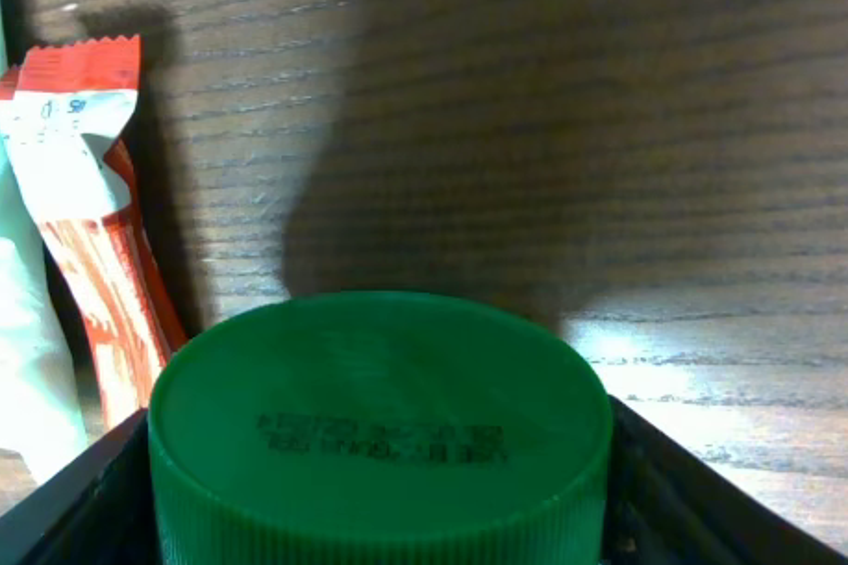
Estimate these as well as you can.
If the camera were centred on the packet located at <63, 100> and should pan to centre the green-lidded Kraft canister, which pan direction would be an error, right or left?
left
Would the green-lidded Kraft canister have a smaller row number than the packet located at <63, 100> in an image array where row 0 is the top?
no
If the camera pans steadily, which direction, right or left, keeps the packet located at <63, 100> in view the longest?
left
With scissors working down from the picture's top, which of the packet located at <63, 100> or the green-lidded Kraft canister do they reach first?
the packet
